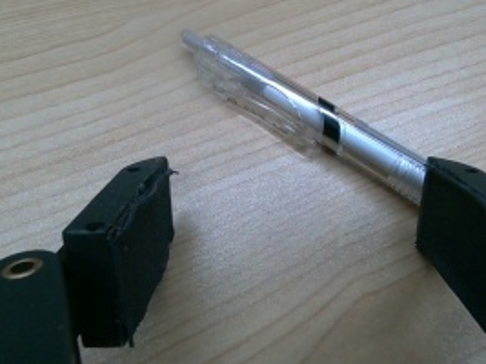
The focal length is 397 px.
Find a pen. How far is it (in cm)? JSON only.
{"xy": [299, 111], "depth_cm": 11.6}
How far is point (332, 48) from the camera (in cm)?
14.1
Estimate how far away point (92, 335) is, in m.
0.069
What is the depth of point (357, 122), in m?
0.113
